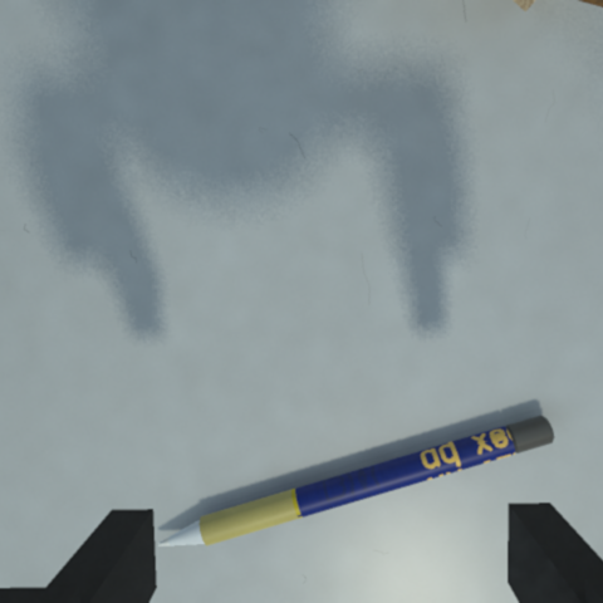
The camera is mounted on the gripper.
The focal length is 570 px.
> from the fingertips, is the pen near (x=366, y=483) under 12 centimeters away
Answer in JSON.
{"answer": true}
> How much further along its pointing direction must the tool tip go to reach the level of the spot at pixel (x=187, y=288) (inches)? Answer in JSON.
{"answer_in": 2.7}
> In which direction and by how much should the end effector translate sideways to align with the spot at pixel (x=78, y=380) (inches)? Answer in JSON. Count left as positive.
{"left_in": 3.4}
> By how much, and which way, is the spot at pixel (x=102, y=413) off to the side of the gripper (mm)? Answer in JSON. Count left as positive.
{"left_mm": 79}
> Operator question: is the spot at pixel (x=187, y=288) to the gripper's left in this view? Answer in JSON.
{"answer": true}
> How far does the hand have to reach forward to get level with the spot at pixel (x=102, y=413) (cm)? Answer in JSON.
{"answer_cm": 6.9}
